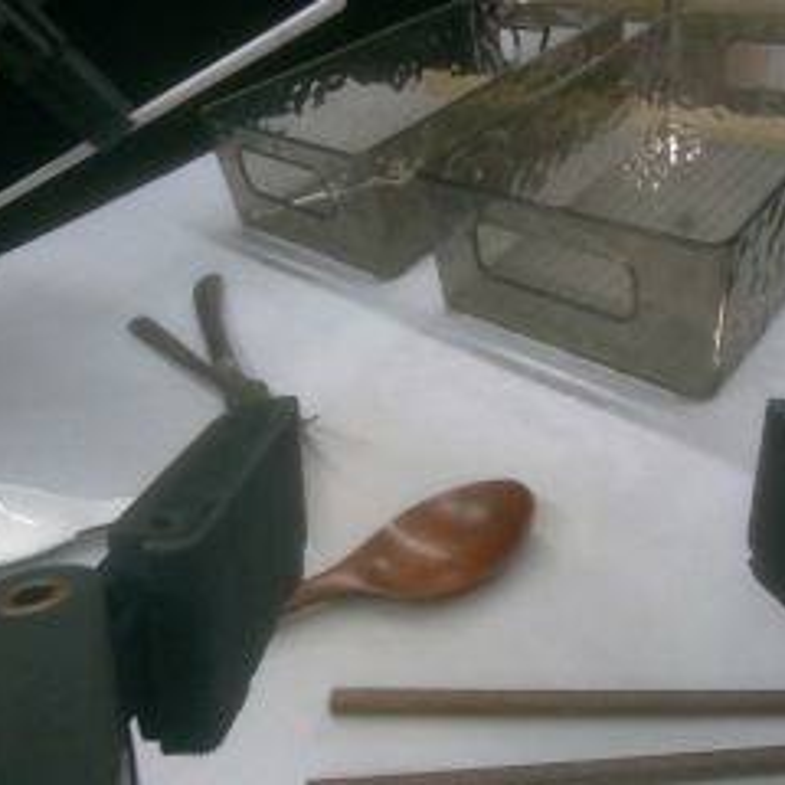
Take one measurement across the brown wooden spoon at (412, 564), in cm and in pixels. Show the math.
Physical span ≈ 3.0 cm
Endpoints: (397, 518), (424, 599)
Apparent span = sqrt((424 - 397)^2 + (599 - 518)^2) = 85 px
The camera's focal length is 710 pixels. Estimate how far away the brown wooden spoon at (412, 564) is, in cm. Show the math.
Depth = focal length * physical span / apparent span = 710 * 3.0 / 85 = 25.1 cm
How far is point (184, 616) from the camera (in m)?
0.065
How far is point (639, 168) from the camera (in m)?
0.459
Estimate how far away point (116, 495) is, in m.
0.309
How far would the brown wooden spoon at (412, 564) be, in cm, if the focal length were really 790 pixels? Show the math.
Depth = focal length * physical span / apparent span = 790 * 3.0 / 85 = 27.9 cm
